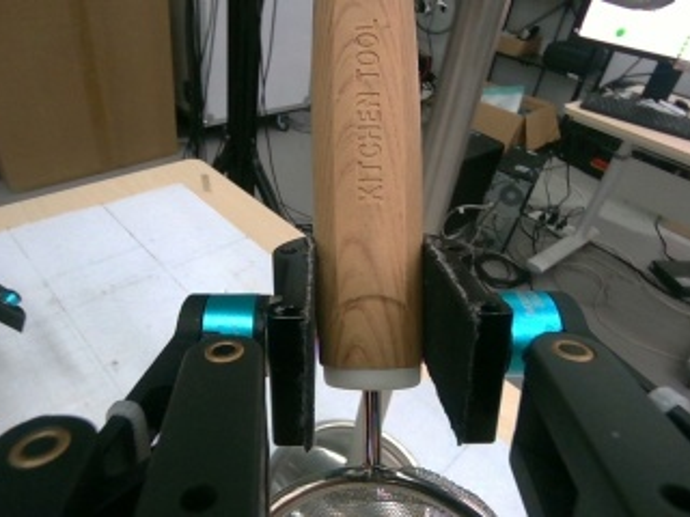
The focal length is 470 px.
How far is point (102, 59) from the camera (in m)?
1.809
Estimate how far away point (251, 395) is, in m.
0.059
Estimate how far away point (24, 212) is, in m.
0.703
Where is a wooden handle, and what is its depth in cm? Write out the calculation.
Position in the image: (367, 188)
Edges: (315, 194), (421, 194)
Size in pixels = 421 - 315 = 106 px
Real size ≈ 2.3 cm
Depth = focal length × real size / size in pixels = 470 × 2.3 / 106 = 10.2 cm
